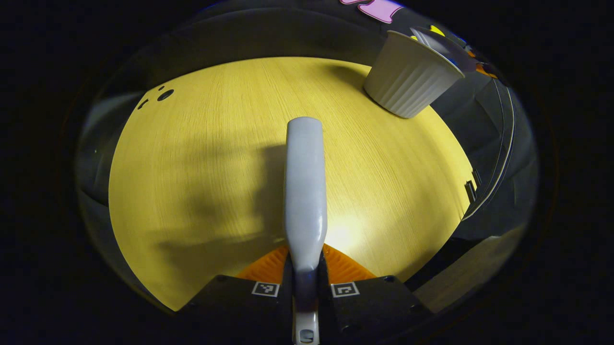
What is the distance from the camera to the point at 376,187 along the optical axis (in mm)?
250

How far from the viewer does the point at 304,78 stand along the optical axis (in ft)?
1.06

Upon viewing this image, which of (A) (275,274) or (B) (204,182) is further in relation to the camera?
(B) (204,182)

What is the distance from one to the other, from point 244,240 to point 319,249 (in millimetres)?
121

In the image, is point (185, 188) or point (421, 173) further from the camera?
point (421, 173)

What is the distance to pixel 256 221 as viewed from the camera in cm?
19.2

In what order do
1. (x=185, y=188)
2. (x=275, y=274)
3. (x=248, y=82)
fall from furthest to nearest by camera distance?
1. (x=248, y=82)
2. (x=185, y=188)
3. (x=275, y=274)

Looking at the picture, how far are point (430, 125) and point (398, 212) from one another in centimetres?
41.9

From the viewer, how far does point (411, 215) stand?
24.5 cm

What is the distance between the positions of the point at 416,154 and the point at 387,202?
7.37 inches

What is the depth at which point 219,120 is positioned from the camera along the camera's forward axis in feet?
0.77

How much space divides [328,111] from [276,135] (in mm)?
130

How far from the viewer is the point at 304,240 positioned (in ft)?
0.36

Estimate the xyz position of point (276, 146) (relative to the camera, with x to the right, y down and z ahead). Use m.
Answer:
(-0.048, -0.050, 0.239)

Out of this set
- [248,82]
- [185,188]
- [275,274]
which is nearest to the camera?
[275,274]

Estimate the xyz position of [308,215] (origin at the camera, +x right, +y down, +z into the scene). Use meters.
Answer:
(0.002, 0.037, 0.115)

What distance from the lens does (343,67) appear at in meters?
0.40

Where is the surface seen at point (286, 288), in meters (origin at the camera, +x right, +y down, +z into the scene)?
(-0.012, 0.081, 0.069)

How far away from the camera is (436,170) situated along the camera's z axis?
1.014ft

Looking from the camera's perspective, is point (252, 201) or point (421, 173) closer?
point (252, 201)

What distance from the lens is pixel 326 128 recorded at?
0.896 ft

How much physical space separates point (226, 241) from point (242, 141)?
178mm

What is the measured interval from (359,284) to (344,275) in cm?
1.9
